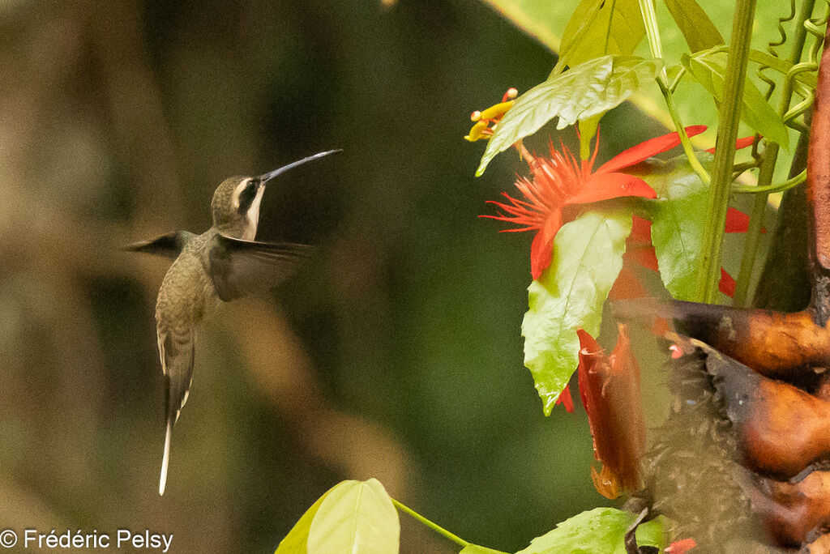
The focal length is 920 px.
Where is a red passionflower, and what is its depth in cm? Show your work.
Position in the image: (575, 189)
Edges: (505, 230), (703, 125)
Span in the image = sqrt((703 - 505)**2 + (230 - 125)**2) = 224 px
Actual span ~ 7.7 cm
Distance from the camera = focal length * actual span / span in the image = 920 * 7.7 / 224 = 31.6 cm
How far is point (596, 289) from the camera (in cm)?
27.8
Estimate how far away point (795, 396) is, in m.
0.240
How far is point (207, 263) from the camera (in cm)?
43.8
